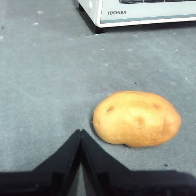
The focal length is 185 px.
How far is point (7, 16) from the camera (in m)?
0.47
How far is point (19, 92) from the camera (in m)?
0.28
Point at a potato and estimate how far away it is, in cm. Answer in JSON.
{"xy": [136, 118], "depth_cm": 18.9}
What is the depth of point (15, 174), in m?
0.06
